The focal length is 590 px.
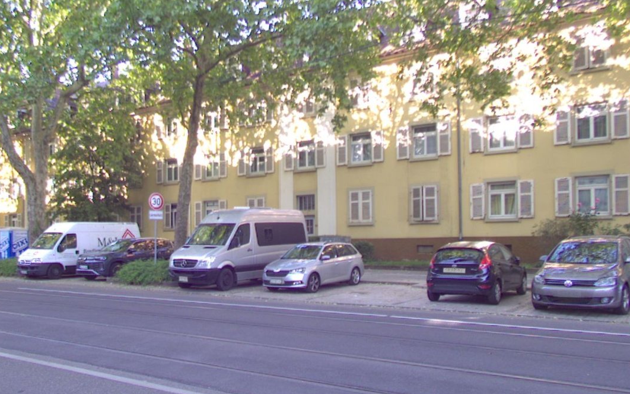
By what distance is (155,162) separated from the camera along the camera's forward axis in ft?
128

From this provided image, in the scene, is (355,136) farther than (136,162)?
No

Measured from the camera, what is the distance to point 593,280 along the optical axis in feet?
41.4

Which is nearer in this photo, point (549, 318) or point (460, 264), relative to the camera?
point (549, 318)

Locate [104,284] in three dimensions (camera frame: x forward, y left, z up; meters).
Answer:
(21.37, 7.93, -3.19)

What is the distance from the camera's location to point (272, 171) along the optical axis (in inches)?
1326

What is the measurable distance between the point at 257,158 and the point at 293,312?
23341mm

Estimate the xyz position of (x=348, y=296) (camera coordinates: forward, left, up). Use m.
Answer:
(17.08, -0.93, -2.77)

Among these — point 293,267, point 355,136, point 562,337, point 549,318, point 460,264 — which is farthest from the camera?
point 355,136

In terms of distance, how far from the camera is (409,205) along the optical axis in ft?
96.4

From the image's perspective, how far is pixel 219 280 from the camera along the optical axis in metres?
17.9

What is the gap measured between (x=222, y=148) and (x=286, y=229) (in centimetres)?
1570

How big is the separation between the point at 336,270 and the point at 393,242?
11488mm

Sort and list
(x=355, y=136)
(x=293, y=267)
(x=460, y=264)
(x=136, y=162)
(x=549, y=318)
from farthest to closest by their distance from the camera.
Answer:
(x=136, y=162) → (x=355, y=136) → (x=293, y=267) → (x=460, y=264) → (x=549, y=318)

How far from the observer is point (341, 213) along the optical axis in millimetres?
31332

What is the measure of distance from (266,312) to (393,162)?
18962 millimetres

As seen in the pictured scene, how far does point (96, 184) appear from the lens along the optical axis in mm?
39813

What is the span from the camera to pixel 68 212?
35.9 m

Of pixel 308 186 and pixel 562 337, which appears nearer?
pixel 562 337

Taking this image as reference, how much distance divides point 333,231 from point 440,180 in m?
6.11

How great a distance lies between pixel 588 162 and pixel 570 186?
113 cm

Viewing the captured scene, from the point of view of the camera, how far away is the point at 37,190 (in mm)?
26583

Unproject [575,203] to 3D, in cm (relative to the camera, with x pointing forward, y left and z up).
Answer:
(2572, -1051, -29)
